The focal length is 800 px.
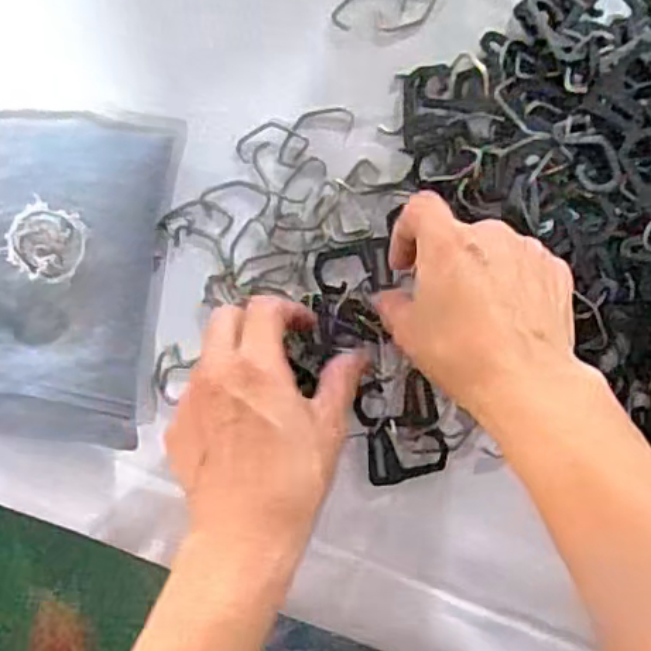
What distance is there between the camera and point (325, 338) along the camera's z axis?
423mm

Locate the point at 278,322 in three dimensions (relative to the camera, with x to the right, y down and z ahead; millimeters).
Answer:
(-21, -1, 368)

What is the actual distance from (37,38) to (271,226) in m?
0.160

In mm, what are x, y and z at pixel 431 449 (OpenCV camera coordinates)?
(56, 66, 417)

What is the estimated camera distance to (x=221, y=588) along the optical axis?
0.303 m

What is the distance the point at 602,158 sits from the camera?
39.6cm

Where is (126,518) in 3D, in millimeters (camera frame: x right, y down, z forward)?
(-107, 104, 425)

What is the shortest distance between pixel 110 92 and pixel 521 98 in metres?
0.217

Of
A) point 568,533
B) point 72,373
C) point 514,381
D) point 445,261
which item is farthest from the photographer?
point 72,373

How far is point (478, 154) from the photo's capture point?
1.349 ft

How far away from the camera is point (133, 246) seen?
41.2 centimetres

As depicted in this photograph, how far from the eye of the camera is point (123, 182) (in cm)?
40.5

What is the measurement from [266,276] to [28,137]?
0.136m

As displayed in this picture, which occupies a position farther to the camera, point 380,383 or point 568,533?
point 380,383

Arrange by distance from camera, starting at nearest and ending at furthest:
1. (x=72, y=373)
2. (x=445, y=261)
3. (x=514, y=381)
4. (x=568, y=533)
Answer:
(x=568, y=533) < (x=514, y=381) < (x=445, y=261) < (x=72, y=373)

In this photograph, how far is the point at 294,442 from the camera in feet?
1.093

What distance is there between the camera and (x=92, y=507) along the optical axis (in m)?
0.428

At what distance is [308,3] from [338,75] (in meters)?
0.041

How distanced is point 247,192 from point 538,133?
6.02 inches

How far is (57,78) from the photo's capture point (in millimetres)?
440

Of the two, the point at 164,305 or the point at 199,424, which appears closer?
the point at 199,424

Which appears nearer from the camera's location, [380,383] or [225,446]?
[225,446]

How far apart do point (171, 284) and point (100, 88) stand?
0.369 feet
